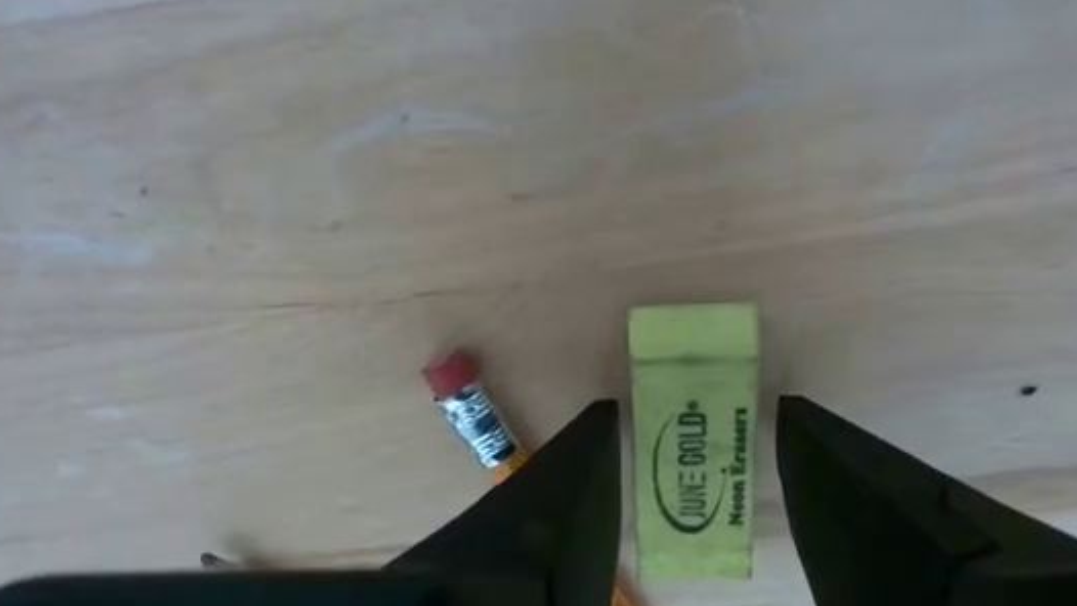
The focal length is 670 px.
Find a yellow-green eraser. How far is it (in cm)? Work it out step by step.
Location: (693, 465)
Opposite edges: (635, 443), (756, 443)
Apparent span = 756 - 635 = 121 px
Real span ≈ 1.8 cm
Depth = focal length · real span / apparent span = 670 · 1.8 / 121 = 10.0 cm
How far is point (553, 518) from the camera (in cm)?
6.7
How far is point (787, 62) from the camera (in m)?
0.088
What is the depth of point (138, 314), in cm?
9.8
